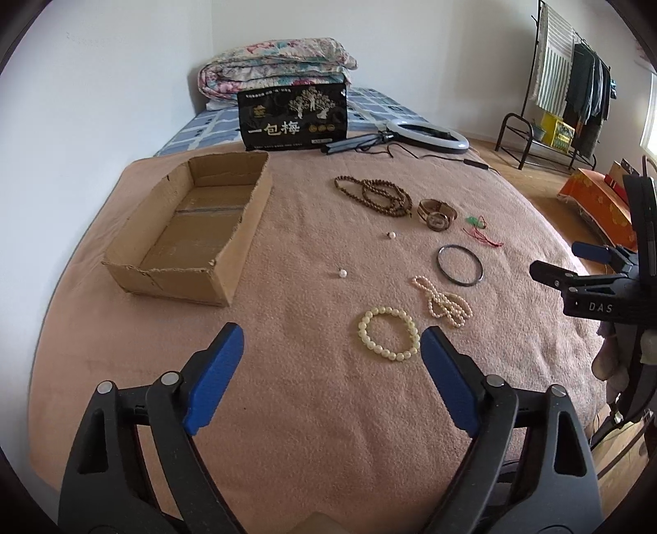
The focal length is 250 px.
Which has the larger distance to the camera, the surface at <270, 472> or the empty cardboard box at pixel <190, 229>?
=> The empty cardboard box at pixel <190, 229>
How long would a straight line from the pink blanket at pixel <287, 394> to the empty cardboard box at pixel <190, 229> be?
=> 0.267 m
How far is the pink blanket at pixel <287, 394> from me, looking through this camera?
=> 0.194 m
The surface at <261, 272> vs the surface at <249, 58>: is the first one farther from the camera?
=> No
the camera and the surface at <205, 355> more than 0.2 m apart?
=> No
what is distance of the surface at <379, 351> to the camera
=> 0.220 m
